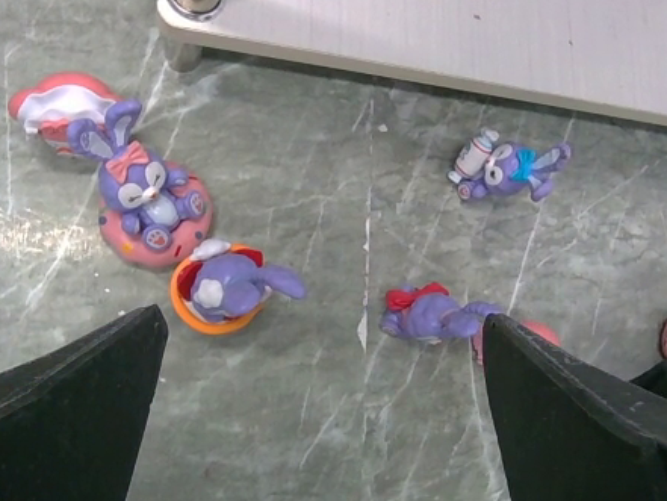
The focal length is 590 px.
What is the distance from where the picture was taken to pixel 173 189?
335mm

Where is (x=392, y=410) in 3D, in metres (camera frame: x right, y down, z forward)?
(0.038, 0.104, 0.385)

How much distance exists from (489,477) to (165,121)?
1.036 feet

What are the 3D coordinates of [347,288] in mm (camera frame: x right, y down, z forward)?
(9, 25, 386)

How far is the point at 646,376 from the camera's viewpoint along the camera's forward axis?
12.28 inches

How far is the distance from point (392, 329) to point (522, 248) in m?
0.129

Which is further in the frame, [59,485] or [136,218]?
[136,218]

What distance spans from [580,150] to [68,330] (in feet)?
1.290

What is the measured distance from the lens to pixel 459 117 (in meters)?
0.436

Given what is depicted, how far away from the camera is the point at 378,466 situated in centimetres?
37.6

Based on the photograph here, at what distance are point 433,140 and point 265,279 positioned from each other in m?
0.210

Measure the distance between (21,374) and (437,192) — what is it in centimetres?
34.9

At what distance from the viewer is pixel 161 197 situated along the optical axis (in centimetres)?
32.7

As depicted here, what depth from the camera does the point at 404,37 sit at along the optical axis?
13.89 inches

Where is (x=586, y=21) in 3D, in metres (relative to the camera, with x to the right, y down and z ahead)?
(0.175, -0.159, 0.406)

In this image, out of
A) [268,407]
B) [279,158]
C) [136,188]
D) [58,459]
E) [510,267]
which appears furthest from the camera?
[510,267]

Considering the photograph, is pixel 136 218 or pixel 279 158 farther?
pixel 279 158

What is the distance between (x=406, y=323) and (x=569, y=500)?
0.886 ft

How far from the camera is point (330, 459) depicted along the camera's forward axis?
36.6 centimetres

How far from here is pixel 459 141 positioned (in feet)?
1.420

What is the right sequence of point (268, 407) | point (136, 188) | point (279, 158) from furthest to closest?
point (279, 158) → point (268, 407) → point (136, 188)

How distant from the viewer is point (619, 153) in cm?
48.6
